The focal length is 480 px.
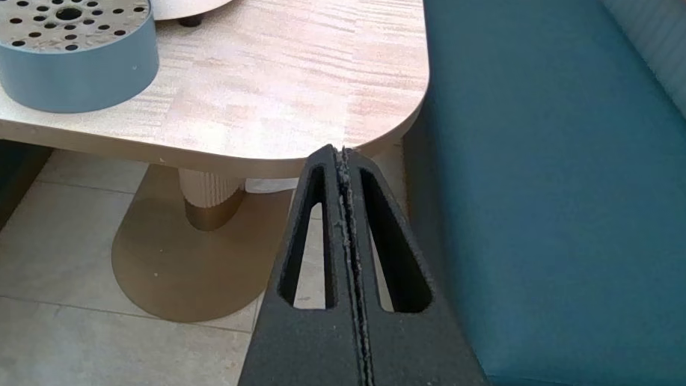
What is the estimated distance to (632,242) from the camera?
0.750 m

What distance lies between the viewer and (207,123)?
0.334 m

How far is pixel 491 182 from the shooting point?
0.788 m

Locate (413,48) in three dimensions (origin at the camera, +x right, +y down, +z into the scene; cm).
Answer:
(6.3, -13.1, 44.2)

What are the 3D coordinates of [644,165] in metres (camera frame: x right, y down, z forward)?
(0.518, -0.048, 0.875)

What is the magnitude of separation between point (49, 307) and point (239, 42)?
2.624 ft

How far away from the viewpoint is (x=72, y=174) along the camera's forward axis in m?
1.138

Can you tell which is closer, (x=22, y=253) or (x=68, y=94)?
(x=68, y=94)

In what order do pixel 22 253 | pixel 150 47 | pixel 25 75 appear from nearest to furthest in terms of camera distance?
pixel 25 75
pixel 150 47
pixel 22 253

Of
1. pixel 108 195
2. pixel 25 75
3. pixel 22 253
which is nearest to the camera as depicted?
pixel 25 75

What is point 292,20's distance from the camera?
44.2 cm

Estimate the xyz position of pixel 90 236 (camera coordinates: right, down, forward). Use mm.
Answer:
(-572, 100, 1033)

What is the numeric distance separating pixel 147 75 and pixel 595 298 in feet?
2.051

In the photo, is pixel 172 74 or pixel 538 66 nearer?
pixel 172 74

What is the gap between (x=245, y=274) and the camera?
1.031 metres

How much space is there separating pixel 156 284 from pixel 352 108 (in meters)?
0.778

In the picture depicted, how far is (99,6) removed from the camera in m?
0.327

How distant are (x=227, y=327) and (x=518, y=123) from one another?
68.1 centimetres

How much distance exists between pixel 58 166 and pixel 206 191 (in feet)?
1.513

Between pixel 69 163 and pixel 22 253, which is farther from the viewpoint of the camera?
pixel 69 163

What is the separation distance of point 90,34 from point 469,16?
3.316 ft

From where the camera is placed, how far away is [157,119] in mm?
329

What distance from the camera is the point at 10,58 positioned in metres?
0.283
